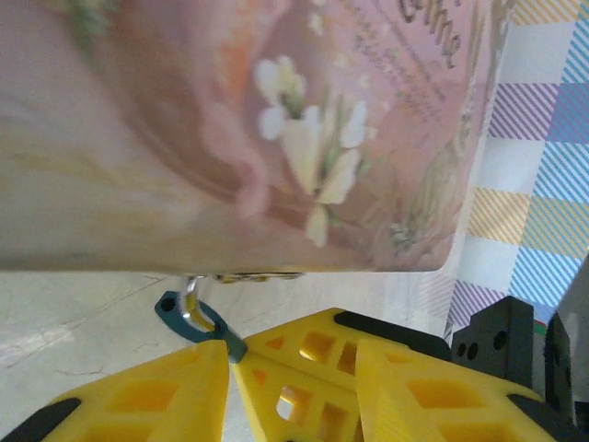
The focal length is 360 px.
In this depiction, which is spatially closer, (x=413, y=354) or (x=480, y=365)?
(x=413, y=354)

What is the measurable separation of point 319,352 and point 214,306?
0.071 metres

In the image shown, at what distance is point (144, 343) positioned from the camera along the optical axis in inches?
5.88

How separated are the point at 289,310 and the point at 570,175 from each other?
55.9 centimetres

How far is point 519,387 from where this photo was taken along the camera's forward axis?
0.216 ft

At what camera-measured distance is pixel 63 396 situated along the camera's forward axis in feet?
0.213

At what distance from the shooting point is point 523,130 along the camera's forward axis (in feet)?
1.923

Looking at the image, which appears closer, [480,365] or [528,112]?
[480,365]

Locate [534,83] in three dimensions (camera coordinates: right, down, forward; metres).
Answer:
(0.390, -0.221, 0.570)

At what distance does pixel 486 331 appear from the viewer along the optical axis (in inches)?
5.01

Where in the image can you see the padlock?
(221,336)

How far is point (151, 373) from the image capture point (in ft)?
0.237

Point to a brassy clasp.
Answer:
[243,275]

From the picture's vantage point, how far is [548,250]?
582 millimetres

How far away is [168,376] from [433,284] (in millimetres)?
494

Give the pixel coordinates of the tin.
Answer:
[230, 120]

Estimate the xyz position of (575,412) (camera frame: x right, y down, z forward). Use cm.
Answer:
(6.5, 4.3, 8.2)

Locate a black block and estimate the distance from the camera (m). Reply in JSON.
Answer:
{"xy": [502, 336], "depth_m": 0.119}

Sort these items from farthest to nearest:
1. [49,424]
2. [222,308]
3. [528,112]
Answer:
[528,112], [222,308], [49,424]

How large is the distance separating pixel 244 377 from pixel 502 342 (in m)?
0.085

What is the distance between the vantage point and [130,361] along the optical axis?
5.75 inches
